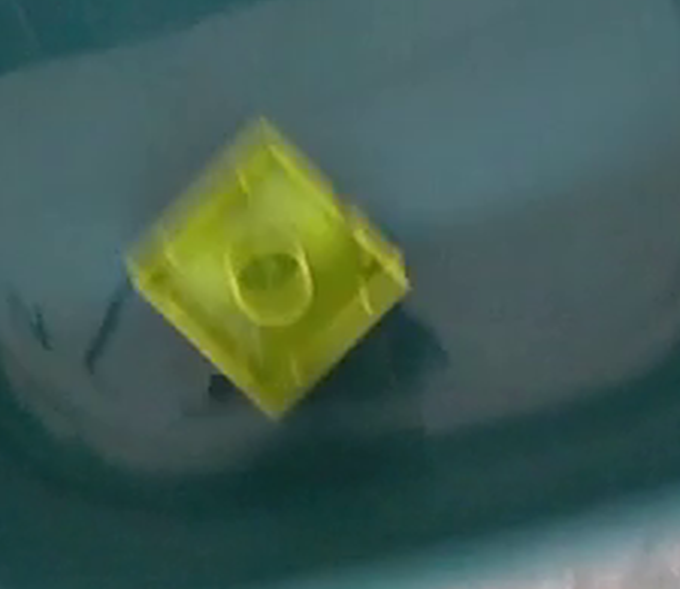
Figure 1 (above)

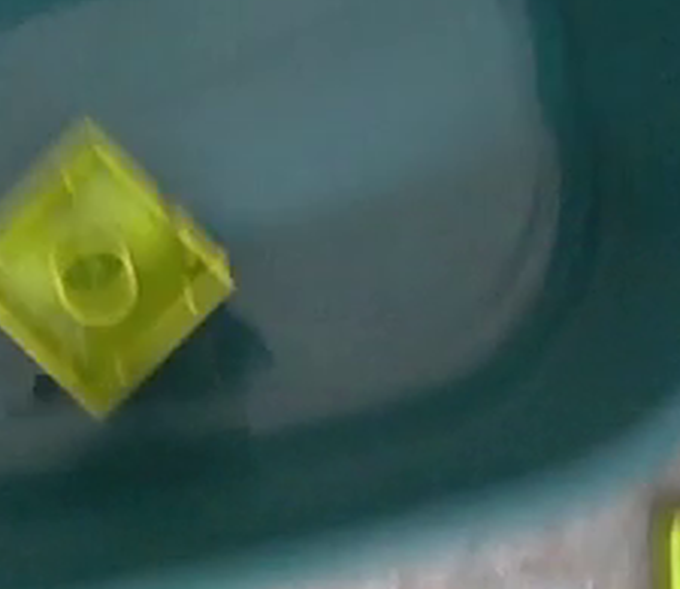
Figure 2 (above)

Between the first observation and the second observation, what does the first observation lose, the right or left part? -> right
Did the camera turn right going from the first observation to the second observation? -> yes
